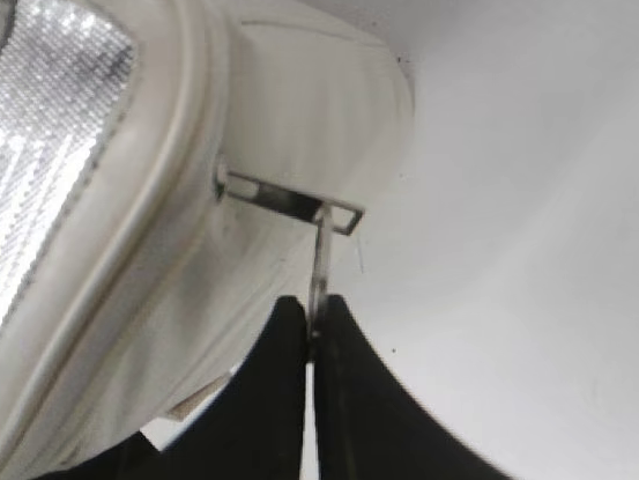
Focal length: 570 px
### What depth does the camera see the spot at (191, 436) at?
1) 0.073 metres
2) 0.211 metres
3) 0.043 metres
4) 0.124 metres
1)

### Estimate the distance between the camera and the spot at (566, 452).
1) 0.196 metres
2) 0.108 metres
1)

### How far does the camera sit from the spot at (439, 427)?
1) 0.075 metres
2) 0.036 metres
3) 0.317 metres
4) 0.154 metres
1)

